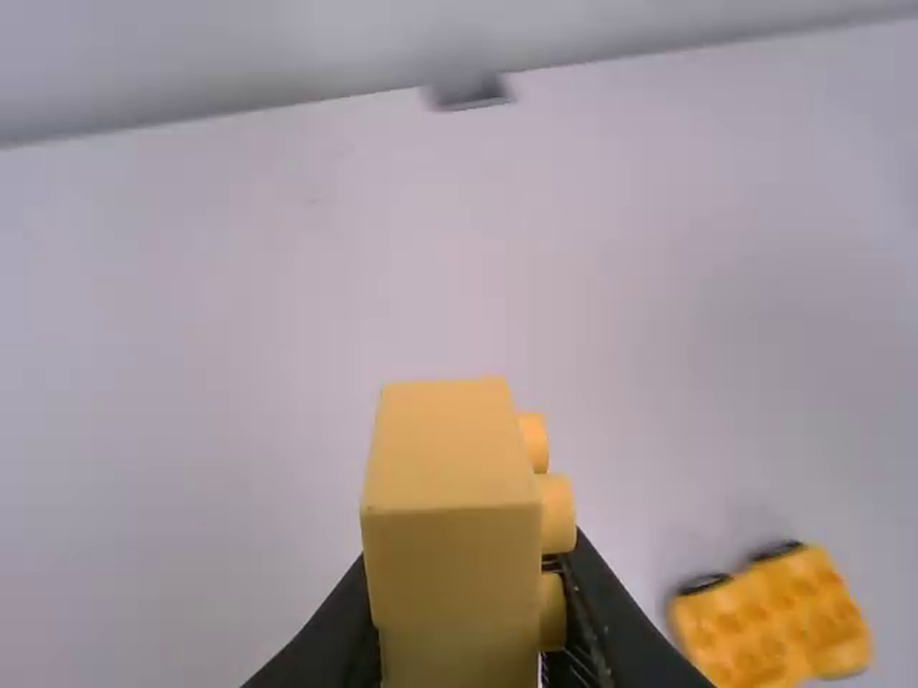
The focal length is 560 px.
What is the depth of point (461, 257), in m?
0.357
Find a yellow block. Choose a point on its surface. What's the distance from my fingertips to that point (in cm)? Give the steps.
Where the fingertips would meet: pixel (474, 552), depth ~ 9.5 cm
Yellow block: pixel (451, 508), depth ~ 5.9 cm
Ahead = object depth - fingertip depth = 5.9 - 9.5 = -3.6 cm
Right of the fingertips ~ -0.3 cm
Down from the fingertips ~ -1.8 cm
Distance = sqrt(ahead**2 + right**2 + down**2) = sqrt((-3.6)**2 + (-0.3)**2 + (-1.8)**2) = 4.0 cm
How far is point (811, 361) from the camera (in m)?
0.369
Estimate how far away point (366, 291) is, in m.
0.336
